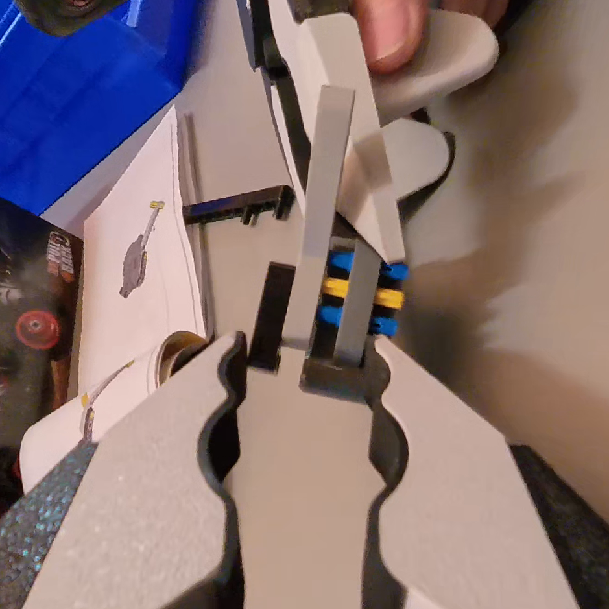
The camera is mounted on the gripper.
What is the depth value of point x=440, y=48?
A) 2 centimeters B) 3 centimeters C) 16 centimeters D) 7 centimeters
-> C
What is the depth value of point x=515, y=270?
A) 4 centimeters B) 17 centimeters C) 8 centimeters D) 37 centimeters
-> B
What is the depth value of point x=384, y=558?
A) 16 centimeters B) 4 centimeters C) 7 centimeters D) 10 centimeters
-> C
What is the depth value of point x=355, y=606?
A) 29 centimeters B) 99 centimeters C) 16 centimeters D) 54 centimeters
-> C
What is the depth value of point x=595, y=137?
A) 11 centimeters B) 28 centimeters C) 45 centimeters D) 18 centimeters
-> D
